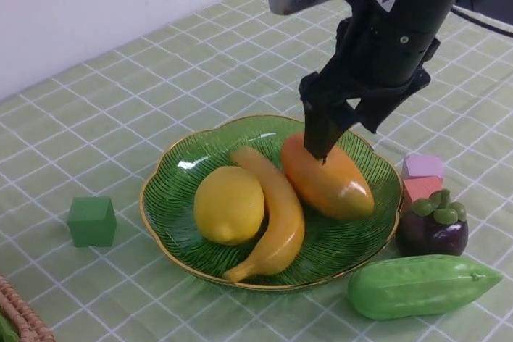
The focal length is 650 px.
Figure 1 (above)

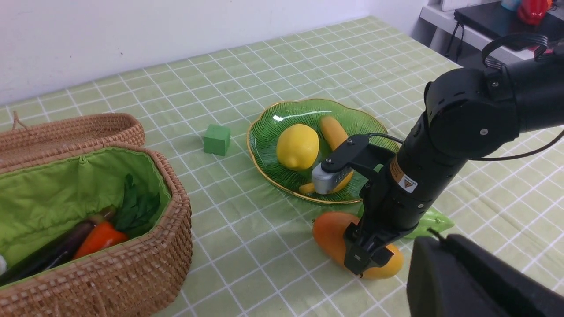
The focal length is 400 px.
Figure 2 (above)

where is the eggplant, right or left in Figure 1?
Right.

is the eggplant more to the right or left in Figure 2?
Left.

